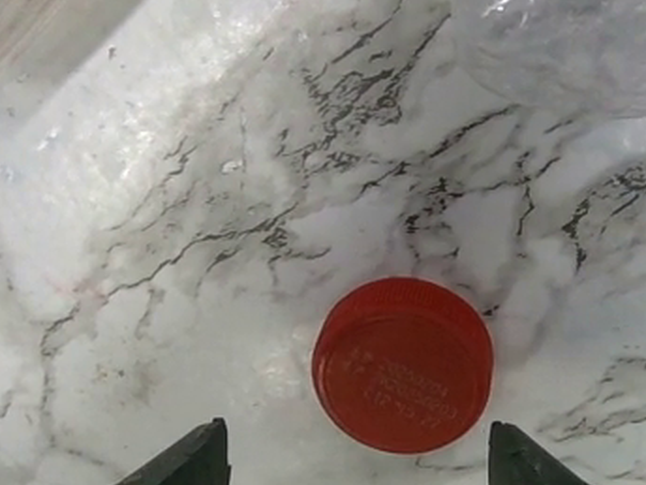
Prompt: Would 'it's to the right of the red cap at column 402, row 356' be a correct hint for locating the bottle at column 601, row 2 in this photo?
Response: yes

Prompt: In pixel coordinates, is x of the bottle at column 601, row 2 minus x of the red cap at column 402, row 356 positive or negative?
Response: positive

